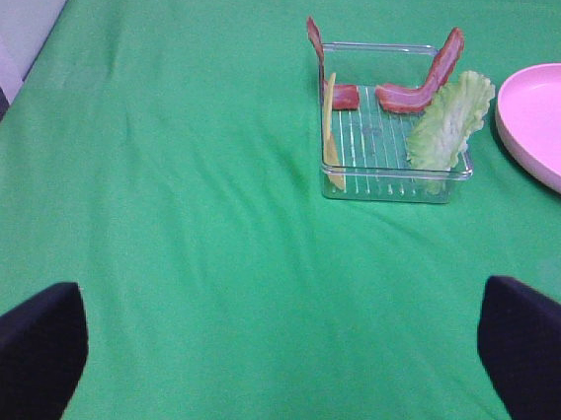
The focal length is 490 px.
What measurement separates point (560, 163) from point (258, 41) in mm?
370

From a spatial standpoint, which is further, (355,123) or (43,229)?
(355,123)

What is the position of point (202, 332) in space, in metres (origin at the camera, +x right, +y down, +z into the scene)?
(-0.059, 0.093, 0.378)

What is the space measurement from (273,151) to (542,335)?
0.410m

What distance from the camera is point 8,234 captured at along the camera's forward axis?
1.397 feet

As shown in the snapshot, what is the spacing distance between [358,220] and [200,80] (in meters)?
0.255

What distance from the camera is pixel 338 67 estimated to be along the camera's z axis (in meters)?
0.554

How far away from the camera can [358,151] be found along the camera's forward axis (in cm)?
49.7

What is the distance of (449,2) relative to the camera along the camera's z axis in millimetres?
680

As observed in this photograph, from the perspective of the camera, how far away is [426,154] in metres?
0.475

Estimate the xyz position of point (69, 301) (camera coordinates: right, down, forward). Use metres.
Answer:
(-0.048, 0.021, 0.112)

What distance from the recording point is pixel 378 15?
0.655 metres

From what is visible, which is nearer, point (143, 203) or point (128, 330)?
point (128, 330)

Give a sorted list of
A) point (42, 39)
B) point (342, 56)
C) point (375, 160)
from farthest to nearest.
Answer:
point (42, 39), point (342, 56), point (375, 160)

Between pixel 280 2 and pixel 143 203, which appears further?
pixel 280 2

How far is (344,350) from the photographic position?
0.374 metres

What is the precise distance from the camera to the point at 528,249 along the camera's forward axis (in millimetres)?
434

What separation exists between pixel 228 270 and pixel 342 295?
0.096m

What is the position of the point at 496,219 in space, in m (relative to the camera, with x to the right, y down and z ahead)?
(0.199, 0.008, 0.453)

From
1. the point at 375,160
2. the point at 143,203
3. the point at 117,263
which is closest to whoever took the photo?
the point at 117,263

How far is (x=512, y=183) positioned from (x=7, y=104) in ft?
1.820

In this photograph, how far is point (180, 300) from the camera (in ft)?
1.291

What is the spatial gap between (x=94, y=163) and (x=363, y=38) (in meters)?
0.367
